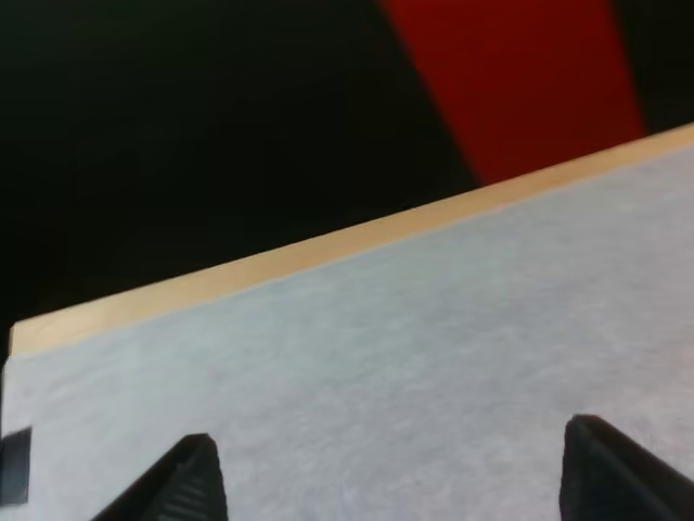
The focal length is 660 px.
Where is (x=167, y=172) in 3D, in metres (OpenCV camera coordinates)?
(-0.260, -0.135, 0.894)

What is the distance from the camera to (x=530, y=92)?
1.004 m

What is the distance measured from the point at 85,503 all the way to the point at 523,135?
0.818 metres

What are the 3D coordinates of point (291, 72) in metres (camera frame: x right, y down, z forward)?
(-0.090, -0.259, 0.858)

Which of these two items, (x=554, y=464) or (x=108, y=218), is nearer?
(x=554, y=464)

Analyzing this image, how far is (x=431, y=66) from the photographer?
91.9 cm

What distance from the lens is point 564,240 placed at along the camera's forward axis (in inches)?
25.78

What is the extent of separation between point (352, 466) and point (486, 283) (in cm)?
22.0

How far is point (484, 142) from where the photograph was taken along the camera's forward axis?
1.037 metres

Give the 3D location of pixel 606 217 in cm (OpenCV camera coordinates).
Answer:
(24.8, -5.5, 67.1)

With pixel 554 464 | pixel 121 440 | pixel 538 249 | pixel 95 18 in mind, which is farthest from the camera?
pixel 95 18

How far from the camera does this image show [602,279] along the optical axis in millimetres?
615

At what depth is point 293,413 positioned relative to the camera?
552mm

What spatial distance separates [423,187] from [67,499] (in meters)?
0.699

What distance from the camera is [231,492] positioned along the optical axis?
0.508m

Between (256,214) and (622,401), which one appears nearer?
(622,401)

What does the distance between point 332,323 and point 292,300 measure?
0.053m

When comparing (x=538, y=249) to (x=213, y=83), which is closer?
(x=538, y=249)

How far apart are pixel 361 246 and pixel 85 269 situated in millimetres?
473

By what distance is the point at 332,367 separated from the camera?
0.580m

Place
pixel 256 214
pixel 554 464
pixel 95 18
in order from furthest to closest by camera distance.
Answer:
pixel 256 214 → pixel 95 18 → pixel 554 464

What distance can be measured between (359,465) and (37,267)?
0.625m

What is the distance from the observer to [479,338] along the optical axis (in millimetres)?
584
